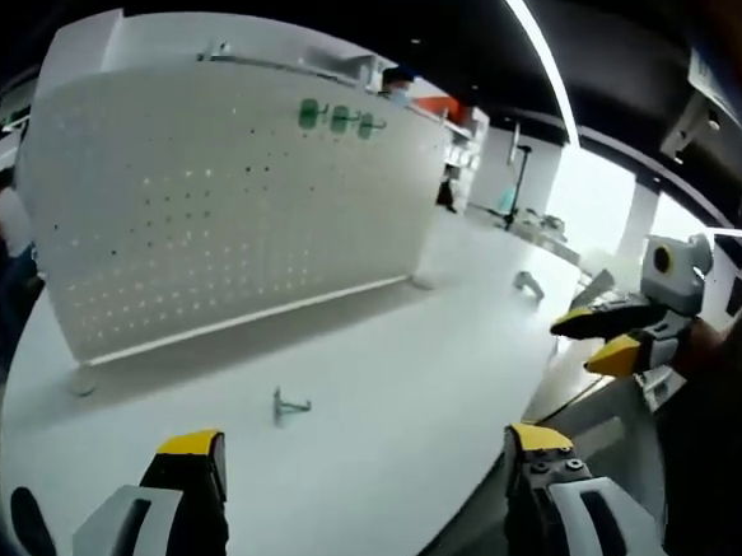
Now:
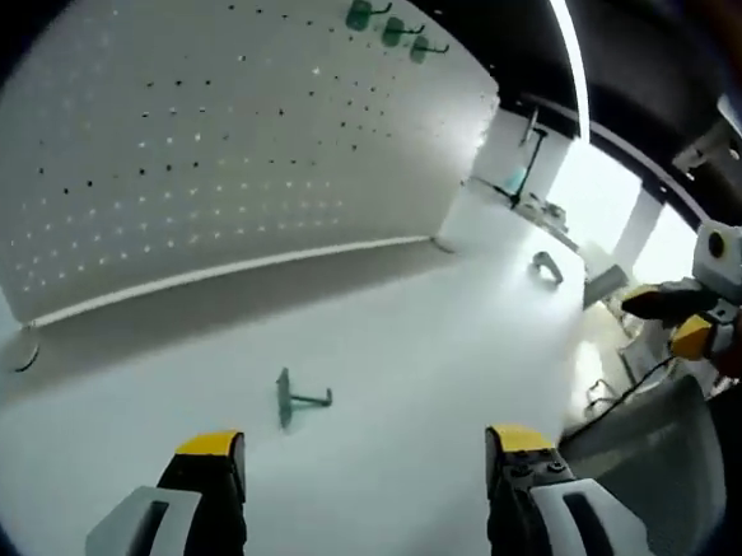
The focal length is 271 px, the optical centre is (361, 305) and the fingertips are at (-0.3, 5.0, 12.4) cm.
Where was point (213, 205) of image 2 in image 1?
[208, 266]
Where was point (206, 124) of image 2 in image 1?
[192, 207]
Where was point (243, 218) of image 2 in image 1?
[235, 274]
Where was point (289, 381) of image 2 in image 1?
[280, 395]
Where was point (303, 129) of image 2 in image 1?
[276, 207]
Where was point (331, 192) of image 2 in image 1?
[309, 252]
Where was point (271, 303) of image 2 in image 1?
[270, 344]
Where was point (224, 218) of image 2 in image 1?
[219, 274]
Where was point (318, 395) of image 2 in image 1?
[299, 402]
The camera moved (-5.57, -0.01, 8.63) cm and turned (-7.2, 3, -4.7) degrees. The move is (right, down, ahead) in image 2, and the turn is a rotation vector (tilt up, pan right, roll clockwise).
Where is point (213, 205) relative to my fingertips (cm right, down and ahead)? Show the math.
Same point in image 1: (208, 266)
Lens distortion: too large to triangulate
Depth by eye ≈ 22.2 cm
Right of the camera ≈ -14.4 cm
Down from the camera ≈ -9.8 cm
From the fingertips = (right, down, depth) - fingertips = (-14.4, -9.8, 22.2) - (-0.3, 5.0, 12.4) = (-14.1, -14.8, 9.8) cm
Between the fingers? no
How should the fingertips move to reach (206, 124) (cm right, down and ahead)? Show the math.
Same point in image 1: (192, 207)
Lens distortion: too large to triangulate
Depth by eye ≈ 16.4 cm
Right of the camera ≈ -13.2 cm
Down from the camera ≈ -15.5 cm
From the fingertips = (right, down, depth) - fingertips = (-13.2, -15.5, 16.4) - (-0.3, 5.0, 12.4) = (-12.9, -20.5, 4.0) cm
Between the fingers? no
